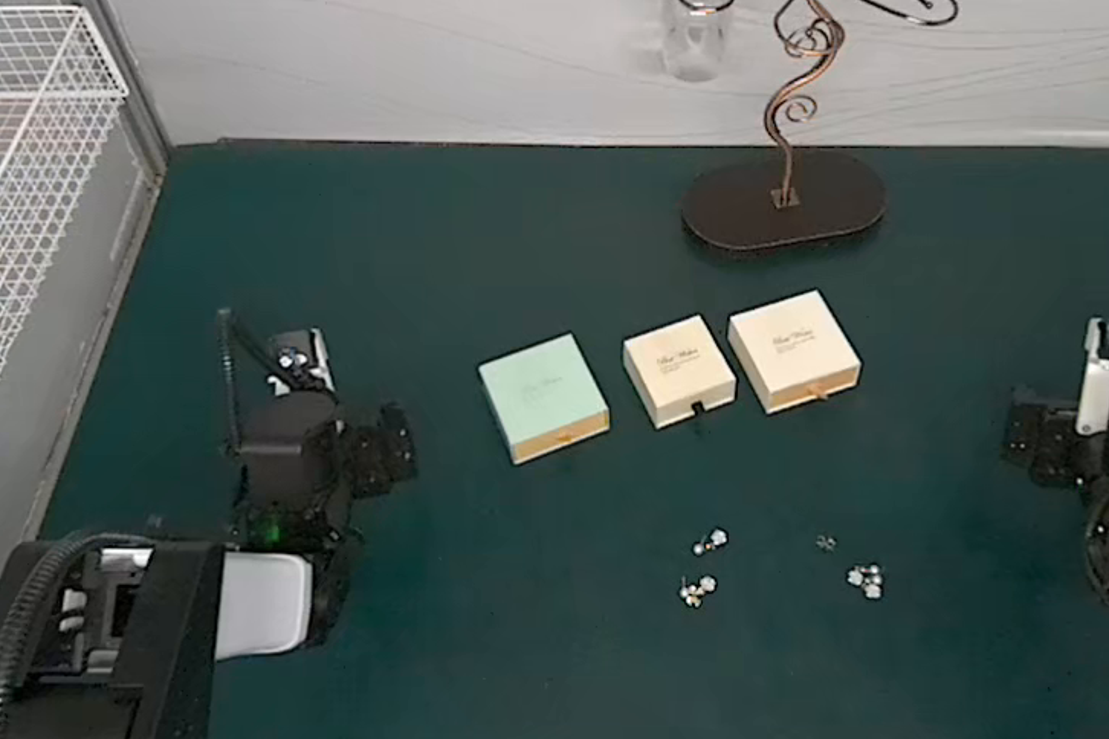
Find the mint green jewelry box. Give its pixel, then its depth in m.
(544, 397), 0.998 m
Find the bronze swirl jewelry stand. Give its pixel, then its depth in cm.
(816, 5), 98.8 cm
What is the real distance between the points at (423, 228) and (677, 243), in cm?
26.9
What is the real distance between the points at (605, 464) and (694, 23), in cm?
41.9
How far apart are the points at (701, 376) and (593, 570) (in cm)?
20.0
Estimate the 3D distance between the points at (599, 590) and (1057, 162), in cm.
69.5
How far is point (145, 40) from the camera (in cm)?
116.5
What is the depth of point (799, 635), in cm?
90.0
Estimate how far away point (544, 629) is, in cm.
89.8
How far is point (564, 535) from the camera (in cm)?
101.5
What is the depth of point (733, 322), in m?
1.059
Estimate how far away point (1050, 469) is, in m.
0.896
